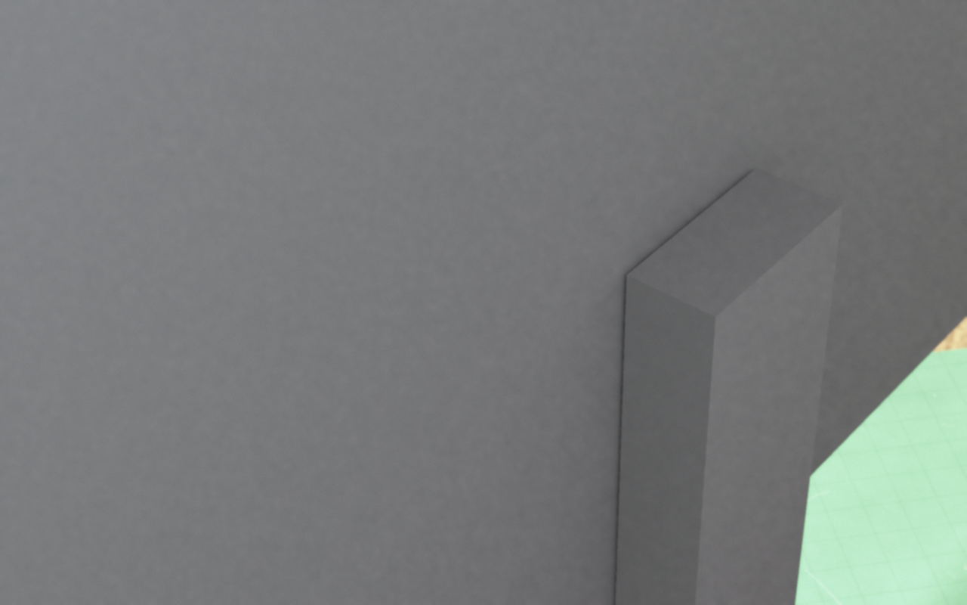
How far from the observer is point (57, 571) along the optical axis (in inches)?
13.30

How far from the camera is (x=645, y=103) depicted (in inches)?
17.18

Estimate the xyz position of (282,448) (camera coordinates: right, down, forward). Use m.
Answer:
(-0.039, 0.028, 0.377)

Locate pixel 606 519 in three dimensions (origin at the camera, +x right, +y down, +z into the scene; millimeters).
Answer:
(32, 56, 507)

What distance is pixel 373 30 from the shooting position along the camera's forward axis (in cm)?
34.8

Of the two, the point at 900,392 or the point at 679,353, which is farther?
the point at 900,392

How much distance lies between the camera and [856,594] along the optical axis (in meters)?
0.755

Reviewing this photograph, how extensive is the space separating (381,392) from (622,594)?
15.3 centimetres

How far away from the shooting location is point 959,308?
664 mm

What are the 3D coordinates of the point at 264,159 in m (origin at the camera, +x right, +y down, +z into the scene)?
(-0.038, -0.025, 0.338)

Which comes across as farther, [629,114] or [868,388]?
[868,388]

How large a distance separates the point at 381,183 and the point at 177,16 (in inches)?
2.82

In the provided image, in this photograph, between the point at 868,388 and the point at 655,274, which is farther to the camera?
the point at 868,388

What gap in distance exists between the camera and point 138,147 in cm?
31.2

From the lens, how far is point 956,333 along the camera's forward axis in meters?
1.025

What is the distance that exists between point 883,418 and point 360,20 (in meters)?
0.533

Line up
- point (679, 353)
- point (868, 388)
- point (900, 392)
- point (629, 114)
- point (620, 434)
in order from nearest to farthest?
point (629, 114), point (679, 353), point (620, 434), point (868, 388), point (900, 392)

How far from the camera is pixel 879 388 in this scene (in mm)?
633

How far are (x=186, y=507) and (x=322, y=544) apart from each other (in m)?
0.049

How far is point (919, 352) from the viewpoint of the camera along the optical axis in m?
0.650

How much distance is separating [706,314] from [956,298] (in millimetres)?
236

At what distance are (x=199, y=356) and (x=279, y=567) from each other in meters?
0.065

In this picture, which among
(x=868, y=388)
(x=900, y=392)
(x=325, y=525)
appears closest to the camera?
(x=325, y=525)
